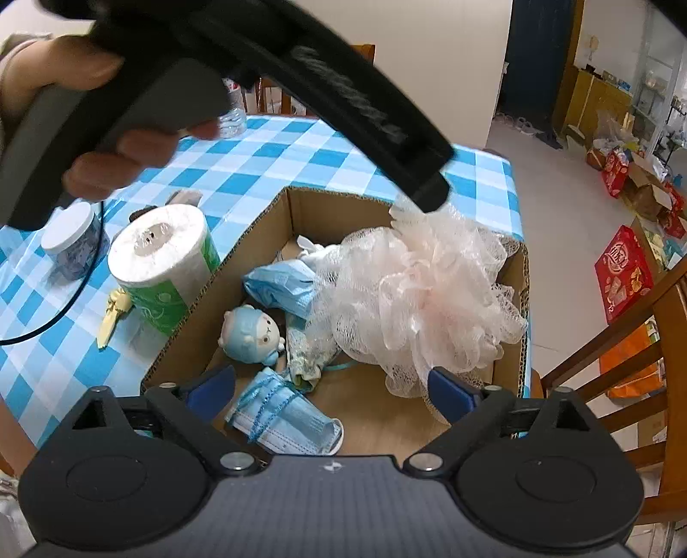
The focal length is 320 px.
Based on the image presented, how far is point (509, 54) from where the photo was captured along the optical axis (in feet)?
7.567

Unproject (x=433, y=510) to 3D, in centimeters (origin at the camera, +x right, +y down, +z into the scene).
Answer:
(1.7, 3.6, 4.3)

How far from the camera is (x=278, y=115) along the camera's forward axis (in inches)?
25.24

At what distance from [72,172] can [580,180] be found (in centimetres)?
302.2

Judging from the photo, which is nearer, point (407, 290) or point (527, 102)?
point (407, 290)

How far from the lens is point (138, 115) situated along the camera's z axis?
9.7 centimetres

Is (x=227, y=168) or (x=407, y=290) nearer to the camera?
(x=407, y=290)

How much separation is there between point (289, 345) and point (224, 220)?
24.1 cm

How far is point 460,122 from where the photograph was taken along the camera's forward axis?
1752mm

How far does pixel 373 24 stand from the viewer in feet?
4.613

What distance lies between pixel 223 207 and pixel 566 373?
0.735 m

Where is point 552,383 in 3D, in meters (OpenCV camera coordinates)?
(0.506, 0.203, 0.593)

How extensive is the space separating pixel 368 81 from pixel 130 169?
0.108 meters

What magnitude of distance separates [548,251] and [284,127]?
152.5 centimetres

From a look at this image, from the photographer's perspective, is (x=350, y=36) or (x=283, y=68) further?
(x=350, y=36)

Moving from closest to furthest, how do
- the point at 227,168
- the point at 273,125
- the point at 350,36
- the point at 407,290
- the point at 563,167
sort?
the point at 407,290 < the point at 227,168 < the point at 273,125 < the point at 350,36 < the point at 563,167

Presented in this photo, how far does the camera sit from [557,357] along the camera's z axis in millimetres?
1077

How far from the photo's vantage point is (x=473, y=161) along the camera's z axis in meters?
0.509

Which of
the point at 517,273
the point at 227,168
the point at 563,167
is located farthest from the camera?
the point at 563,167

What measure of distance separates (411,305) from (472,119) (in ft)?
6.794

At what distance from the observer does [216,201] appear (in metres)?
0.442

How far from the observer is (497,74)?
54.79 inches

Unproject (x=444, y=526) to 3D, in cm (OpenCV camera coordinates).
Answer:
(1.8, 3.7, 3.9)
